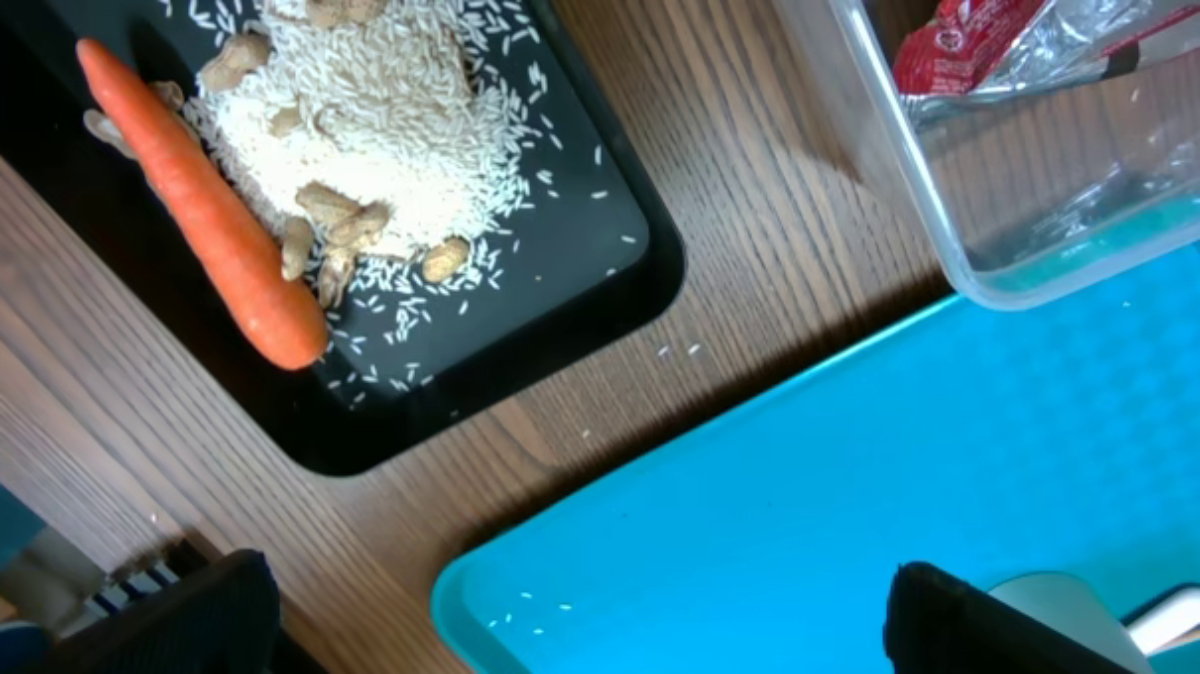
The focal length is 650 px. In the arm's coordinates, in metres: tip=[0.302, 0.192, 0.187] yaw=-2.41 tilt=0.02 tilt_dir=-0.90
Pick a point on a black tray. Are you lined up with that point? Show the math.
Black tray: pixel (542, 298)
Going straight down, the gripper lands at: (582, 242)
Error right in the picture ≈ -0.017 m
Error up in the picture ≈ -0.025 m
Picture right, in the arm's axes = (cos(yaw), sin(yaw)) = (cos(-2.41), sin(-2.41)) = (-0.744, -0.668)
Picture up, in the arm's axes = (-sin(yaw), cos(yaw)) = (0.668, -0.744)
Move = error right × picture right + error up × picture up = -0.017 × (-0.744, -0.668) + (-0.025) × (0.668, -0.744) = (-0.004, 0.030) m
Goal = tip + move = (0.302, 0.192) + (-0.004, 0.030) = (0.298, 0.222) m
Length of the move = √((-0.004)² + 0.030²) = 0.030 m
Lined up (within 0.02 m)? 0.030 ≥ 0.02, so no
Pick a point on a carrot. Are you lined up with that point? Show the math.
Carrot: pixel (205, 199)
Going straight down, the gripper lands at: (582, 242)
Error right in the picture ≈ -0.143 m
Error up in the picture ≈ 0.022 m
Picture right, in the arm's axes = (cos(yaw), sin(yaw)) = (cos(-2.41), sin(-2.41)) = (-0.744, -0.668)
Picture up, in the arm's axes = (-sin(yaw), cos(yaw)) = (0.668, -0.744)
Move = error right × picture right + error up × picture up = -0.143 × (-0.744, -0.668) + 0.022 × (0.668, -0.744) = (0.121, 0.079) m
Goal = tip + move = (0.302, 0.192) + (0.121, 0.079) = (0.423, 0.271) m
Length of the move = √(0.121² + 0.079²) = 0.145 m
Lined up (within 0.02 m)? 0.145 ≥ 0.02, so no
